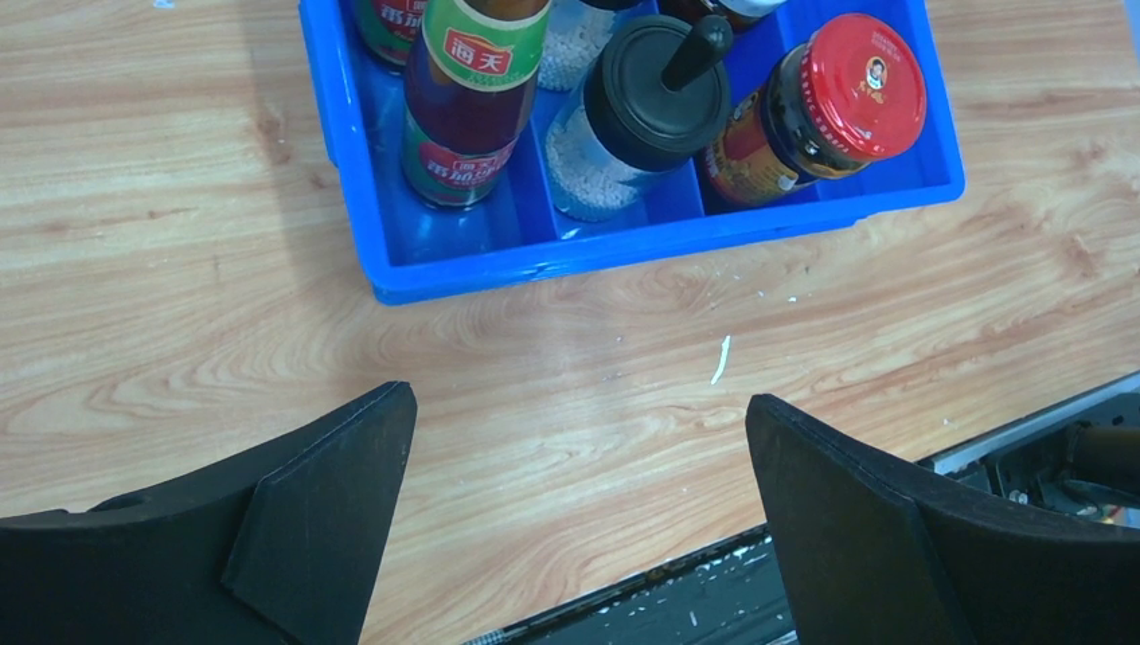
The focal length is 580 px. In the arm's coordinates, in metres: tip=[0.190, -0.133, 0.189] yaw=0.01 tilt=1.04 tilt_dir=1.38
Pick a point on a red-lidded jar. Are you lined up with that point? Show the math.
Red-lidded jar: at (832, 117)
Spot straight below the gripper: (472, 403)
Gap right in the picture ~ 0.123 m
Gap up in the picture ~ 0.121 m
Picture right, in the arm's axes = (cos(yaw), sin(yaw)) = (cos(0.01), sin(0.01)) = (1.000, 0.010)
Picture up, in the arm's axes = (-sin(yaw), cos(yaw)) = (-0.010, 1.000)
Move = gap right * picture right + gap up * picture up = 0.123 * (1.000, 0.010) + 0.121 * (-0.010, 1.000) = (0.122, 0.122) m
Target = tip + move = (0.190, -0.133) + (0.122, 0.122) = (0.312, -0.011) m
Distance to move = sqrt(0.122**2 + 0.122**2) = 0.173 m
Lined up (within 0.02 m)? 0.173 >= 0.02, so no
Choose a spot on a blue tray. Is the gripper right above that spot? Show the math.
Blue tray: at (425, 247)
Spot straight below the gripper: (472, 403)
Gap right in the picture ~ -0.030 m
Gap up in the picture ~ 0.083 m
Picture right, in the arm's axes = (cos(yaw), sin(yaw)) = (cos(0.01), sin(0.01)) = (1.000, 0.010)
Picture up, in the arm's axes = (-sin(yaw), cos(yaw)) = (-0.010, 1.000)
Move = gap right * picture right + gap up * picture up = -0.030 * (1.000, 0.010) + 0.083 * (-0.010, 1.000) = (-0.031, 0.083) m
Target = tip + move = (0.190, -0.133) + (-0.031, 0.083) = (0.159, -0.050) m
Distance to move = sqrt((-0.031)**2 + 0.083**2) = 0.089 m
Lined up (within 0.02 m)? 0.089 >= 0.02, so no
